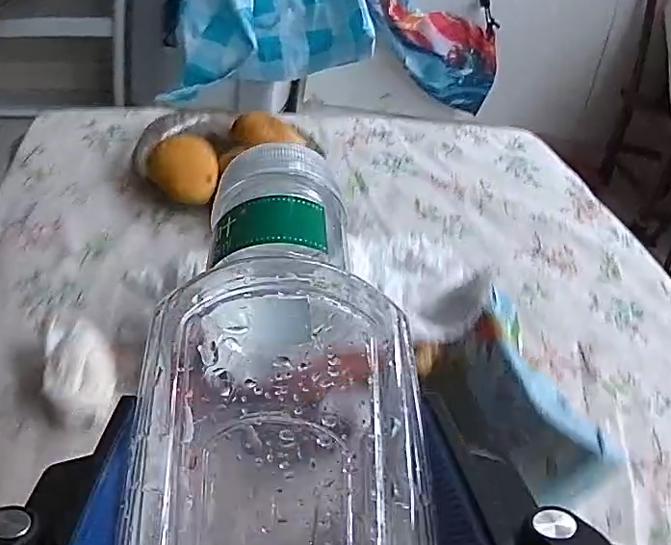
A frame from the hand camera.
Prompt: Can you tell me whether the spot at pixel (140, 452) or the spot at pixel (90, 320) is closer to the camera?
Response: spot at pixel (140, 452)

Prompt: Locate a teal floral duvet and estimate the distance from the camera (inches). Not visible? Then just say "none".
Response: none

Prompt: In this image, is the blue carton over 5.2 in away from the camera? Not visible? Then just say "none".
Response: yes

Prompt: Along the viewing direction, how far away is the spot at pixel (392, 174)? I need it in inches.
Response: 19.7

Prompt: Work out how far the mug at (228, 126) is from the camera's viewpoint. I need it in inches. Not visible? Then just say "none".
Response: none

